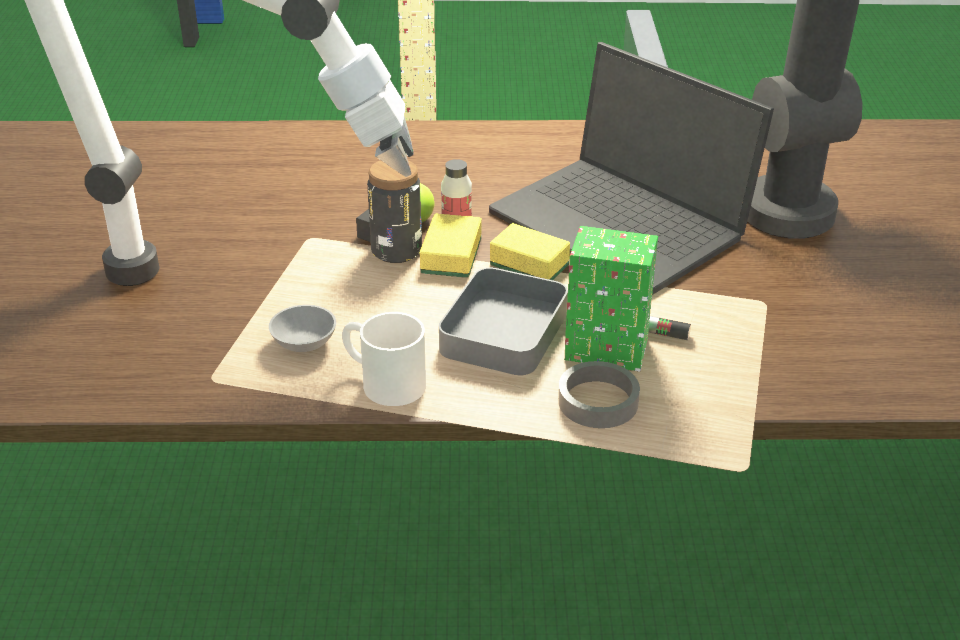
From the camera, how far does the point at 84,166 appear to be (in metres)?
1.872

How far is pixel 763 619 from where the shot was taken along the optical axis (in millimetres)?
1944

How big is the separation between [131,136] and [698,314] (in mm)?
968

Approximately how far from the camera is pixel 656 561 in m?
2.043

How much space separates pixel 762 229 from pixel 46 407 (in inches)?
38.42

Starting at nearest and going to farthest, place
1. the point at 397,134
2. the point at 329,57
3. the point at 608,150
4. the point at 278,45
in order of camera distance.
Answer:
the point at 329,57 < the point at 397,134 < the point at 608,150 < the point at 278,45

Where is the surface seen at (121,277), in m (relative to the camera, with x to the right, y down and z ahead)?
(-0.469, -0.056, 1.597)

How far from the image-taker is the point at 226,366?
1.470 metres

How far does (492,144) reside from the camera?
193.3 centimetres

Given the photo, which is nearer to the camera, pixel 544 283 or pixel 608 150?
pixel 544 283

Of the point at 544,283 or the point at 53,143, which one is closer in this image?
the point at 544,283

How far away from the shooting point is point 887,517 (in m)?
2.128

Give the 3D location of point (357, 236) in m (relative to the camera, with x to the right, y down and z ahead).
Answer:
(-0.171, -0.117, 1.706)

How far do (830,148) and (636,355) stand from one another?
67.6cm

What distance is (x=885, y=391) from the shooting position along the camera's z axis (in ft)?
4.707

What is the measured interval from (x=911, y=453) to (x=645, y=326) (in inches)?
41.34

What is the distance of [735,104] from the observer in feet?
5.372
